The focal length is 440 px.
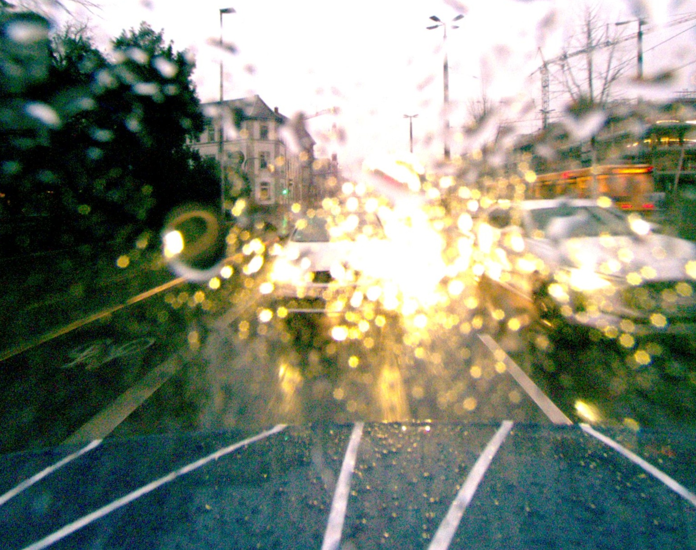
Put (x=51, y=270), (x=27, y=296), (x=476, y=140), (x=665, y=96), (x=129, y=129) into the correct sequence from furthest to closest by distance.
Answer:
(x=665, y=96)
(x=476, y=140)
(x=129, y=129)
(x=51, y=270)
(x=27, y=296)

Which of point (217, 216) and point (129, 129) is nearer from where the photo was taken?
point (129, 129)

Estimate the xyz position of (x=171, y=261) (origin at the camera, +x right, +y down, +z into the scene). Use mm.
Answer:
(-4297, -369, 10943)

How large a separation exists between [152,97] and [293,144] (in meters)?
56.6

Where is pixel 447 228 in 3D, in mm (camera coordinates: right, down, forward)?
(5186, -2444, 22352)

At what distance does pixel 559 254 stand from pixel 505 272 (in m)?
0.85

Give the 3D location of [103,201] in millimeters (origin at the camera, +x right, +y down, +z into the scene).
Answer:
(-5991, -1848, 10819)

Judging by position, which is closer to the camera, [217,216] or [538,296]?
[538,296]

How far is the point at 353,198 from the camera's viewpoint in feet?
91.1

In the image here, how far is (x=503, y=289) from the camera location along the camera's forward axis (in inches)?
254

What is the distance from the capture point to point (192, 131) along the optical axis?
1487 cm

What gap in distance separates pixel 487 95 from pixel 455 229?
6597 mm

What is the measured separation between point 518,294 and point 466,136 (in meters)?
17.2

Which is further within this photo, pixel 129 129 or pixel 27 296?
pixel 129 129

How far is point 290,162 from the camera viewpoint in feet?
213

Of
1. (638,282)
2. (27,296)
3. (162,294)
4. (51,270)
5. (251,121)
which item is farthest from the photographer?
(251,121)

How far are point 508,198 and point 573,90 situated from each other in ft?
95.2

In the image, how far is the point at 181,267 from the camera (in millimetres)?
11634

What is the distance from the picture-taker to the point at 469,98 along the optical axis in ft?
65.3

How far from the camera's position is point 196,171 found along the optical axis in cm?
1565

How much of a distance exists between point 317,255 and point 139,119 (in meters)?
10.5

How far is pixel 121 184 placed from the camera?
39.6 ft

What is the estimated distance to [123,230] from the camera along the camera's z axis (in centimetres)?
1231
